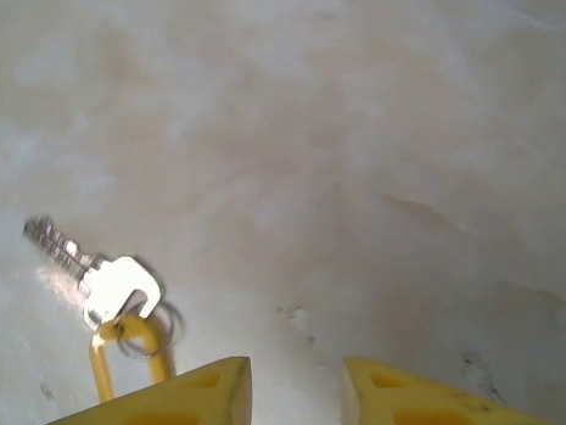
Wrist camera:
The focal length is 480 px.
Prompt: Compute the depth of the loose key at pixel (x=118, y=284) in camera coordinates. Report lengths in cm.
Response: 15.3

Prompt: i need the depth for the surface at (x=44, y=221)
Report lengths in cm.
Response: 15.9

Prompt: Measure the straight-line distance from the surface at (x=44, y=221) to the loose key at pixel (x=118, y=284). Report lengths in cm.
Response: 3.4

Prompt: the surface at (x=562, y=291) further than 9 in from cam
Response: nope

